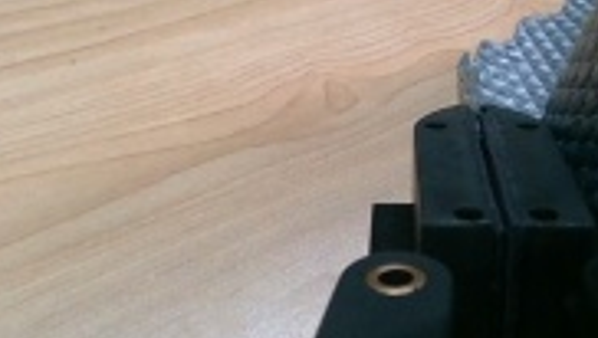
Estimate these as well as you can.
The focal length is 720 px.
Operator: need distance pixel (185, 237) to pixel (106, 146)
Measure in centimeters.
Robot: 3.9 cm.
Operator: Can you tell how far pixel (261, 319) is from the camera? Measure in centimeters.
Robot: 18.0 cm.
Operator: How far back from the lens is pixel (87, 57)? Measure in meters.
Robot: 0.233 m.
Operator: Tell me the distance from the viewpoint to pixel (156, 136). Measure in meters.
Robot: 0.215 m.
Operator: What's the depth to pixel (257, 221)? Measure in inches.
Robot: 7.8 in.
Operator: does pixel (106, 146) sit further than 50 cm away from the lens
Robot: No.
